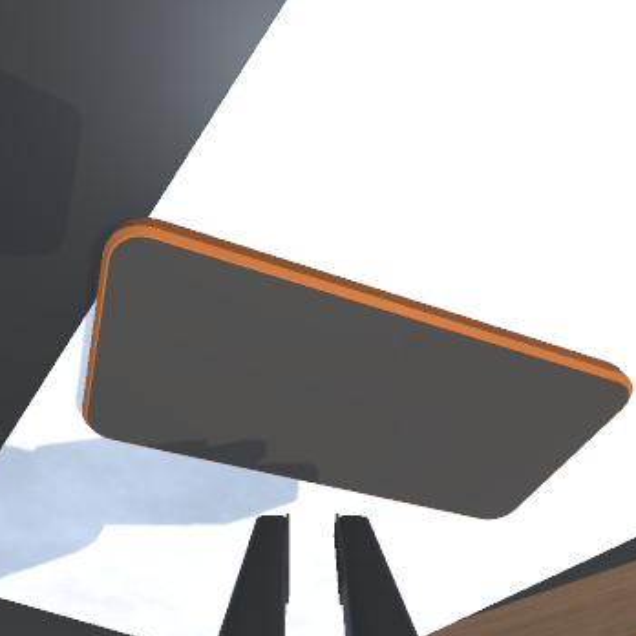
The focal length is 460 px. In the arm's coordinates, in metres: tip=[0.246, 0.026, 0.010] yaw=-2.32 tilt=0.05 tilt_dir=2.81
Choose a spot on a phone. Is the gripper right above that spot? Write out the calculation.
Phone: at (329, 377)
Where the gripper would land: (306, 417)
Gap right in the picture ≈ 0.007 m
Gap up in the picture ≈ 0.015 m
Picture right, in the arm's axes = (cos(yaw), sin(yaw)) = (cos(-2.32), sin(-2.32)) = (-0.681, -0.732)
Picture up, in the arm's axes = (-sin(yaw), cos(yaw)) = (0.732, -0.681)
Move = gap right * picture right + gap up * picture up = 0.007 * (-0.681, -0.732) + 0.015 * (0.732, -0.681) = (0.006, -0.015) m
New position = tip + move = (0.246, 0.026) + (0.006, -0.015) = (0.252, 0.011) m
Length of the move = sqrt(0.006^2 + (-0.015)^2) = 0.016 m
Lined up (within 0.02 m)? 0.016 < 0.02, so yes
